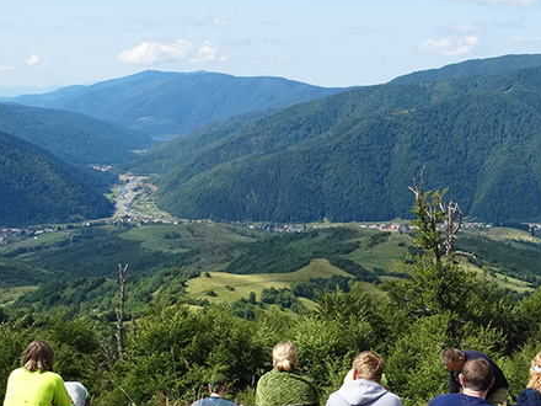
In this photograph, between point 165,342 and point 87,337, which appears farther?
point 87,337

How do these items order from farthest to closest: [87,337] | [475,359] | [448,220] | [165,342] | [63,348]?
[448,220]
[87,337]
[63,348]
[165,342]
[475,359]

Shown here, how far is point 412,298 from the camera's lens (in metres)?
31.9

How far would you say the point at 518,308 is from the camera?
33.0 metres

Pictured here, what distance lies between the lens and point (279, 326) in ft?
84.2

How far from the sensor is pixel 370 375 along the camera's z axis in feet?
21.0

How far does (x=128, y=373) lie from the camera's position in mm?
18429

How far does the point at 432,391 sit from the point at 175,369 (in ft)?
21.9

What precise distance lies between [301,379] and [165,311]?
1351 centimetres

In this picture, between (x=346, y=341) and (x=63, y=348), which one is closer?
(x=346, y=341)

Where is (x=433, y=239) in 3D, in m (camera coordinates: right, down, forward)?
(8.58, 1.92, 34.77)

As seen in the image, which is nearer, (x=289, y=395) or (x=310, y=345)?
(x=289, y=395)

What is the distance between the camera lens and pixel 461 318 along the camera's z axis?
28.5 m

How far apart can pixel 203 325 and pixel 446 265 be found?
15357 mm

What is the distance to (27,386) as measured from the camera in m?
6.50

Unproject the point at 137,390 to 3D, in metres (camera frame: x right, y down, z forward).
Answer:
(-3.36, 4.76, 17.17)

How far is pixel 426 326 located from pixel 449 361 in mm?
16058

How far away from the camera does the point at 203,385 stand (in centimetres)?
1599

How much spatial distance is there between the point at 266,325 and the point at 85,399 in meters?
17.5

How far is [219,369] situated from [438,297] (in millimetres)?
15559

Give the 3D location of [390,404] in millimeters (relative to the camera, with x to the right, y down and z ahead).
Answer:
(1133, 1904, 6230)

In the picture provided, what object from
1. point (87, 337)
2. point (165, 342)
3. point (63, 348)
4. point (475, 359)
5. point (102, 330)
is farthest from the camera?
point (102, 330)

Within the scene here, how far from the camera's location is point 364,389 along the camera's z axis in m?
6.26
